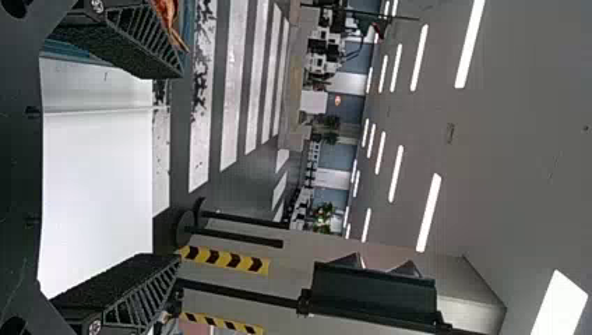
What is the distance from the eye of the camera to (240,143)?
157.63 inches

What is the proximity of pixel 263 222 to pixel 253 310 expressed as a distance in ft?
2.56

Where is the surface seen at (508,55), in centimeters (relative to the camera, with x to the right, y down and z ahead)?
(201.9, -105.5, 284.7)

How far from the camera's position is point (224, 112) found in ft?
10.59

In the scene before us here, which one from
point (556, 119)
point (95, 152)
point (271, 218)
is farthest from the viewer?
point (271, 218)

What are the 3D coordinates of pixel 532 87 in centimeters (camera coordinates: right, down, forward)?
(192.2, -64.2, 243.7)

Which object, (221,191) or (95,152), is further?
(221,191)

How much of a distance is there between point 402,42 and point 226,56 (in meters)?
6.50

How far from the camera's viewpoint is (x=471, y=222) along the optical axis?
308.4 centimetres

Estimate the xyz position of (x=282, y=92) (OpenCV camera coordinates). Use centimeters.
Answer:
(-28.8, -157.7, 651.3)

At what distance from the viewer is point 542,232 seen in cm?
209.6

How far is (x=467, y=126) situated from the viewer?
351.6cm

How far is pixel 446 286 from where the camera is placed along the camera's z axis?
253.0 cm

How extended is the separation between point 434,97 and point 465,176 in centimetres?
191.6

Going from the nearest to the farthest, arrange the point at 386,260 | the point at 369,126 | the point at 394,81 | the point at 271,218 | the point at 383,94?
the point at 386,260
the point at 271,218
the point at 394,81
the point at 383,94
the point at 369,126

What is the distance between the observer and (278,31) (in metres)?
5.18

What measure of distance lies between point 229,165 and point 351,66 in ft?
40.09

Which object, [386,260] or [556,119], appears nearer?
[556,119]

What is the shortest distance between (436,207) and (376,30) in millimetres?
3843

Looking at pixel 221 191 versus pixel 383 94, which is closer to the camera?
pixel 221 191

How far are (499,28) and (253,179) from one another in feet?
12.23

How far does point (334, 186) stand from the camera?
1561.0 centimetres

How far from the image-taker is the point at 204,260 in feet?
8.55
